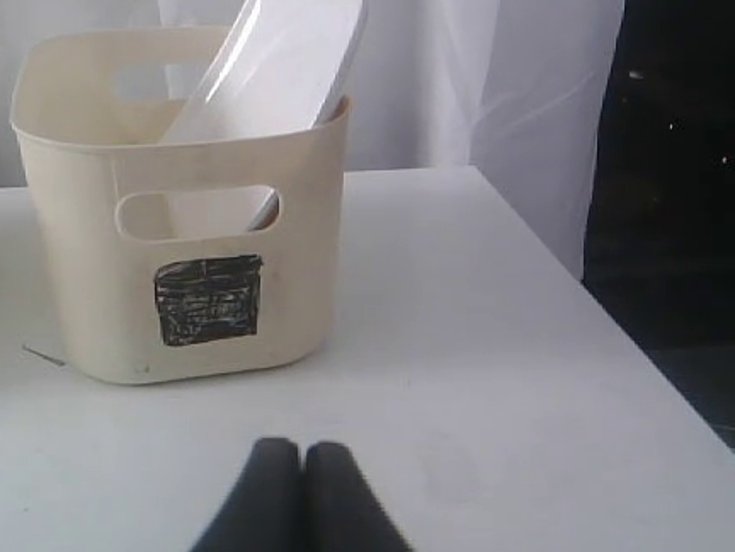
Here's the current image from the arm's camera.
### Is the surface at 116,120 further back in the scene than the surface at 601,50? Yes or no?
No

### distance the surface at 84,464 and the surface at 288,513
About 33 cm

### What's nearer the camera in this picture, the surface at 370,339 or the surface at 58,447?
The surface at 58,447

### 100 cm: is the surface at 148,65 farther than that from the camera? Yes or no?
No

### For this image, determine the depth of the surface at 84,464.
About 40 cm

### Tell me the distance from the viewpoint to the surface at 288,513.
About 10 cm

### Work out how far the surface at 58,447 is from the surface at 116,120.
About 29 cm

